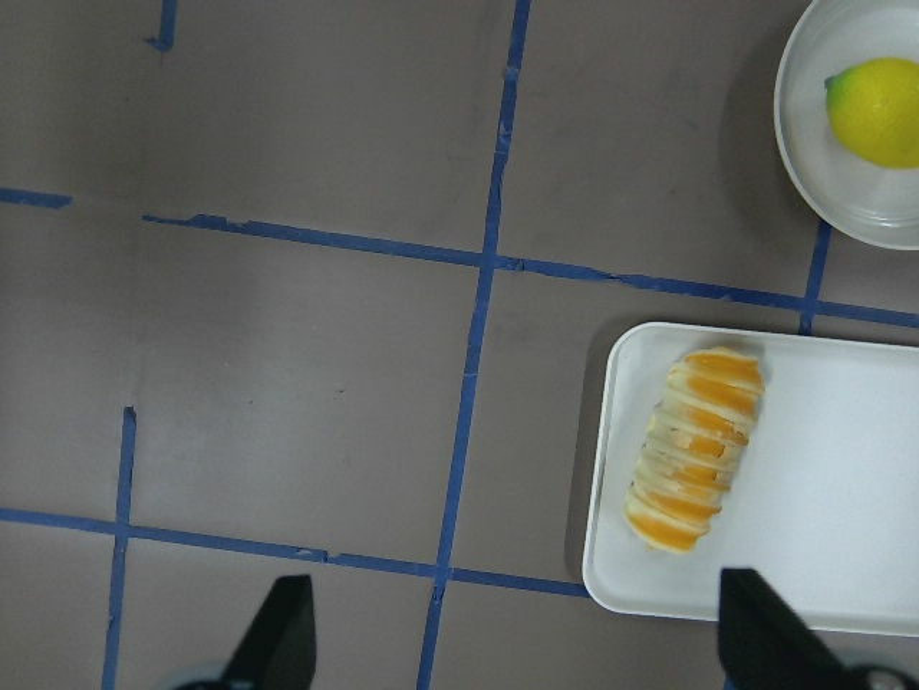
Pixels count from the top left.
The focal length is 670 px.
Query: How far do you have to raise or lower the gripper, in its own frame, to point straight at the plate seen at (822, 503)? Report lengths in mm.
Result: Move 101mm down.
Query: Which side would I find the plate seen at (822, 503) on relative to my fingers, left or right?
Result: Pretty sure it's right.
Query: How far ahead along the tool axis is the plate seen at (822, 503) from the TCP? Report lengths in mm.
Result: About 338mm.
